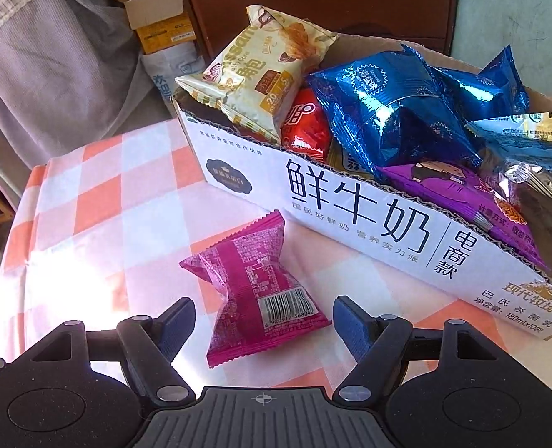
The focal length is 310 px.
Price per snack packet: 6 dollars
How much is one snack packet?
6 dollars
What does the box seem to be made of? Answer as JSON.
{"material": "cardboard"}
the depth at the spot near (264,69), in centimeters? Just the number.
17.6
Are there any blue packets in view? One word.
Yes
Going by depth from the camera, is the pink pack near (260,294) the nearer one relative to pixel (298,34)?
yes
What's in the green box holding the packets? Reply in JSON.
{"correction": "The box is white, not green", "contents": "shiny packets in several colours"}
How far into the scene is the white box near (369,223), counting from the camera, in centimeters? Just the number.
16.3
